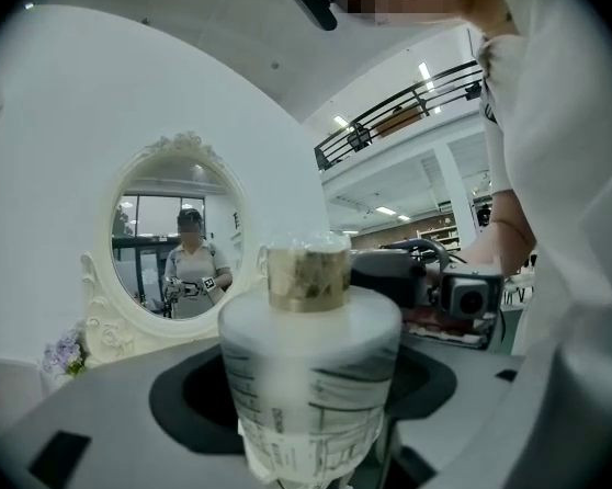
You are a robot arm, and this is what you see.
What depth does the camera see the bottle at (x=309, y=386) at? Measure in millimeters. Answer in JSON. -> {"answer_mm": 51}
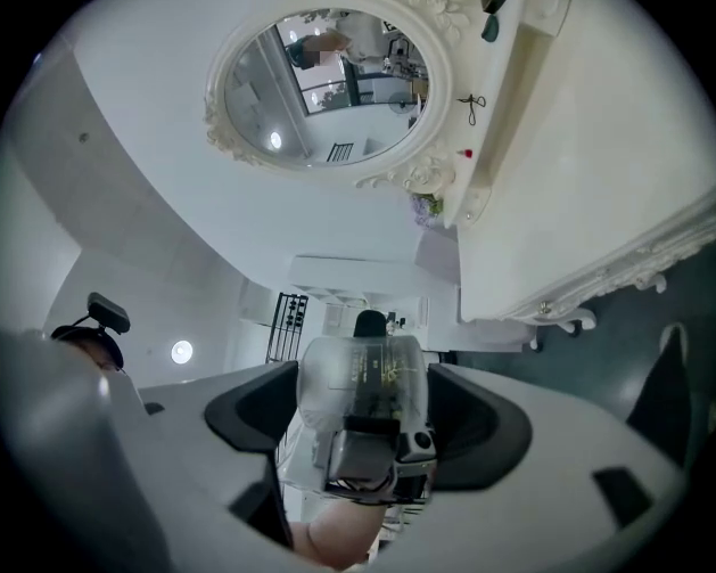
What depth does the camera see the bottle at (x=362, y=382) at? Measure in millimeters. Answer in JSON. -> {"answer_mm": 97}
